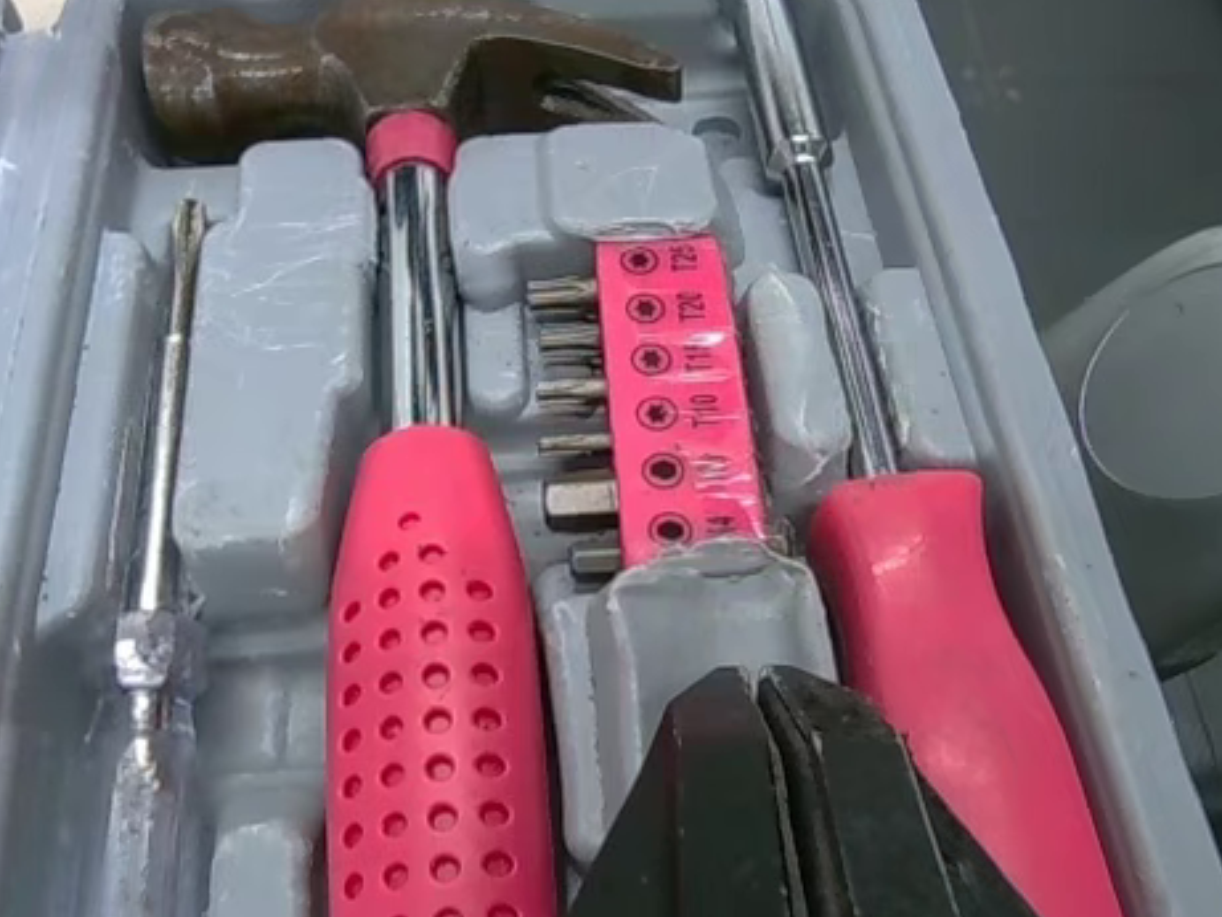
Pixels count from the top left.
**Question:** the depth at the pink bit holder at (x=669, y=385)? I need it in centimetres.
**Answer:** Somewhere near 12.0 cm.

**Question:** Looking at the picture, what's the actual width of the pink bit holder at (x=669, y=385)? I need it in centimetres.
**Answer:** I'd estimate 1.6 cm.

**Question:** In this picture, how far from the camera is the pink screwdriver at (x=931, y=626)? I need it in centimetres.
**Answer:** About 10.5 cm.

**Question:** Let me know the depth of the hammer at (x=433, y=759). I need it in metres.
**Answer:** 0.098 m from the camera.

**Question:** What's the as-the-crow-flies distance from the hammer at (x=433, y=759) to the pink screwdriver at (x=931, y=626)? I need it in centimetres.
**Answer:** Best guess: 5.0 cm.

